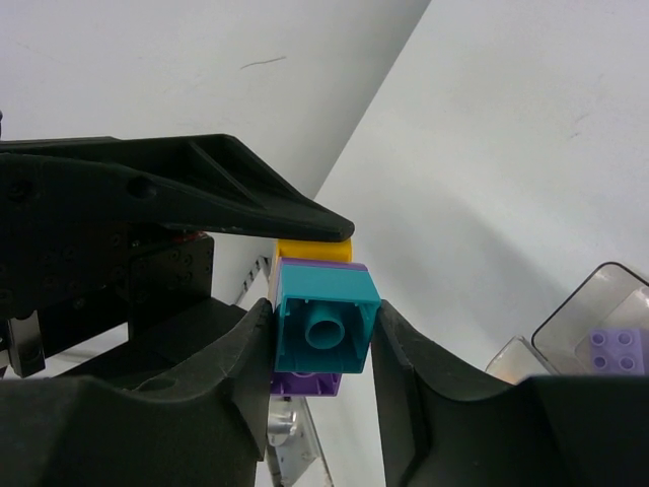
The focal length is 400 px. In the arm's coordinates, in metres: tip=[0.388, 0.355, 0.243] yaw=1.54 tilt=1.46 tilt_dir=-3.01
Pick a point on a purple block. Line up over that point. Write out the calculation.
Purple block: pixel (285, 383)
Where the gripper would land: (324, 308)
Gap right in the picture ≈ -0.035 m
Gap up in the picture ≈ -0.020 m
Picture right, in the arm's axes = (cos(yaw), sin(yaw)) = (cos(1.54), sin(1.54)) = (0.031, 1.000)
Picture up, in the arm's axes = (-sin(yaw), cos(yaw)) = (-1.000, 0.031)
Move = gap right × picture right + gap up × picture up = -0.035 × (0.031, 1.000) + (-0.020) × (-1.000, 0.031) = (0.019, -0.036) m
Target = tip + move = (0.388, 0.355) + (0.019, -0.036) = (0.407, 0.319) m
Length of the move = √(0.019² + (-0.036)²) = 0.041 m
Lined up already (within 0.02 m)? 0.041 ≥ 0.02, so no
